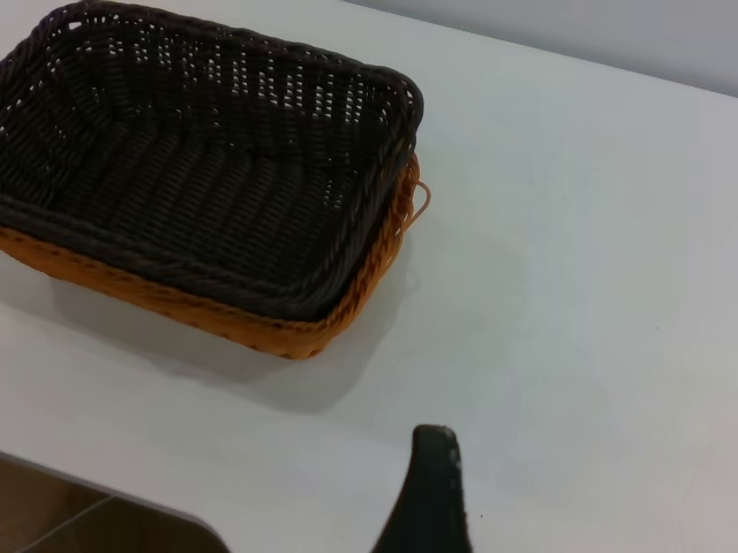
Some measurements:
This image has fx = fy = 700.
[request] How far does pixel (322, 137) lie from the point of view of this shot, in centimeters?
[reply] Approx. 58.1 cm
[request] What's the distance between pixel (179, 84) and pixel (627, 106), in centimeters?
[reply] Approx. 43.6 cm
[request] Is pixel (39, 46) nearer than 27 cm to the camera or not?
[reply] Nope
